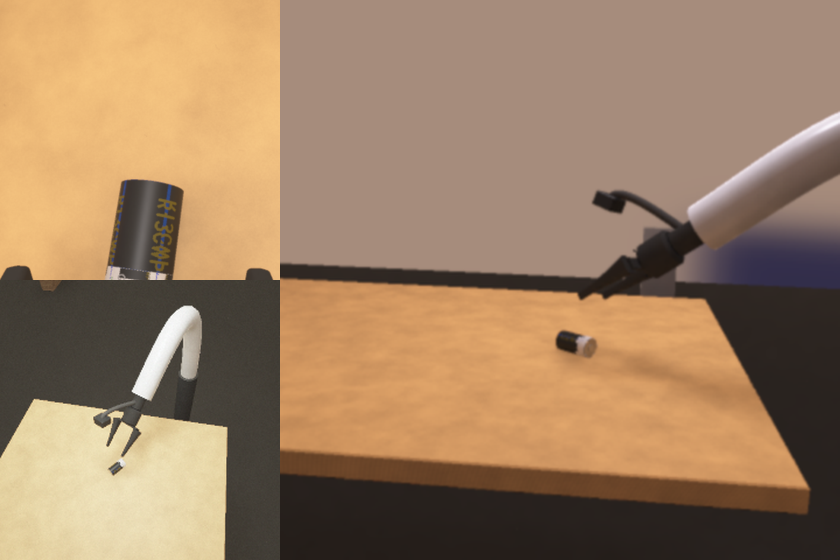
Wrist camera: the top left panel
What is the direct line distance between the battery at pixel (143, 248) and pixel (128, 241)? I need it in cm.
0.8 centimeters.
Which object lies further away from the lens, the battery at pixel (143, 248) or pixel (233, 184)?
Pixel (233, 184).
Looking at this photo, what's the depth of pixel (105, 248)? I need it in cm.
23.3 centimeters.
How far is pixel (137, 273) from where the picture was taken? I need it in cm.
19.3 centimeters.
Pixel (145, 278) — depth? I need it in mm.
192 millimeters.
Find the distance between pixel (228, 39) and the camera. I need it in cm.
25.8 centimeters.
